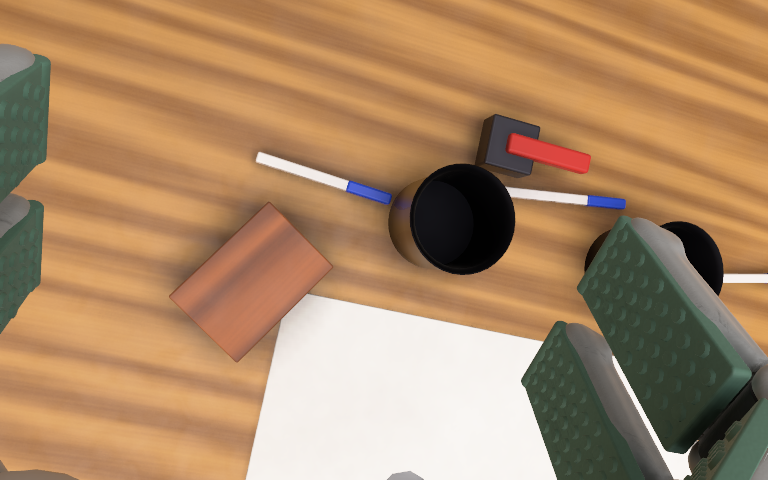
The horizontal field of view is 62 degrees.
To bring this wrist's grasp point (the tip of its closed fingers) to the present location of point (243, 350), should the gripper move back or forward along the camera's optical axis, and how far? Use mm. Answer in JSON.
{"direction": "forward", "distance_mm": 471}

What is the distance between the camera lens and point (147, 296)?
0.637 m

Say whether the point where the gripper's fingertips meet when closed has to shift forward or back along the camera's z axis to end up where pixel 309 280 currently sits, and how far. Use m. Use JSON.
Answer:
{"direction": "forward", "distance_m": 0.486}

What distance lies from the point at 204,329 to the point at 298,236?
0.407 feet

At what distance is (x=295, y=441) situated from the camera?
664 millimetres

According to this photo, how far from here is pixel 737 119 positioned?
0.794 meters

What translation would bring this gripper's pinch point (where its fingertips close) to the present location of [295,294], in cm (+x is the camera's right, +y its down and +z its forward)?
(-7.4, 5.1, 48.3)

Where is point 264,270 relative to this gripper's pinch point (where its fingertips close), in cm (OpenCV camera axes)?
(-10.3, 2.8, 47.8)

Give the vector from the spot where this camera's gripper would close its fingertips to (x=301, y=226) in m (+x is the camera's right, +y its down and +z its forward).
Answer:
(-0.075, -0.016, 0.536)

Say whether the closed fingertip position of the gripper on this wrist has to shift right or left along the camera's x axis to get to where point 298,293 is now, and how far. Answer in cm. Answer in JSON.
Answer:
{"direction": "left", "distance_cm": 7.1}

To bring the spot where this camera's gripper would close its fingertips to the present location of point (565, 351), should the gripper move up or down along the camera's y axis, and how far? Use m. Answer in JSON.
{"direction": "down", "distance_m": 0.024}

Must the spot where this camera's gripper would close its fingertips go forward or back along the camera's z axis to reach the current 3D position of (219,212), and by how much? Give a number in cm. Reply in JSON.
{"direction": "forward", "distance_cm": 51.8}

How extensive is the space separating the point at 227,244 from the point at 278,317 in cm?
8.5

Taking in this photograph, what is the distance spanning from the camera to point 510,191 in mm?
713

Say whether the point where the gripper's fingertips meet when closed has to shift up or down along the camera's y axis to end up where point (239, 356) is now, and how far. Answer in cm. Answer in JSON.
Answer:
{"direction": "down", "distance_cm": 10.9}

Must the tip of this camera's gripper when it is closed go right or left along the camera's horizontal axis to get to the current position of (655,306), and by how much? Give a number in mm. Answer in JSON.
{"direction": "right", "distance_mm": 61}

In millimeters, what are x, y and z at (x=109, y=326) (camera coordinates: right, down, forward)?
(-270, 85, 629)

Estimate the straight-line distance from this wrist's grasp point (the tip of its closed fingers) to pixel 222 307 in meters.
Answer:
0.493

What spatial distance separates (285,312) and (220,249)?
0.282 ft

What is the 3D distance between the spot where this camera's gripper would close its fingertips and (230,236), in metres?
0.540
